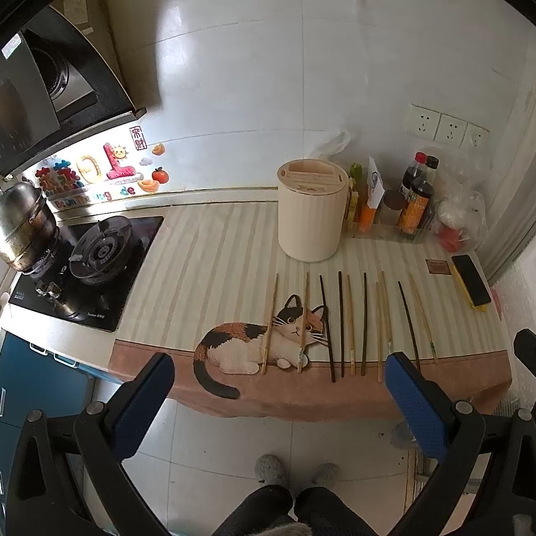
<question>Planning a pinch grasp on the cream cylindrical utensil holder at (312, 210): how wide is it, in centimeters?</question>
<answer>13.0 centimeters</answer>
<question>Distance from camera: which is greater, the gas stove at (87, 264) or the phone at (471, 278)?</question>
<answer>The gas stove</answer>
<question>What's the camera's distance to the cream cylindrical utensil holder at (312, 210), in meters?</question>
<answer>0.436 meters</answer>
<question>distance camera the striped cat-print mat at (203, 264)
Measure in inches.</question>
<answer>21.9 inches</answer>
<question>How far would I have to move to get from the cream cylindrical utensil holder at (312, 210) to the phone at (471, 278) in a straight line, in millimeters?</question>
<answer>406 millimeters</answer>
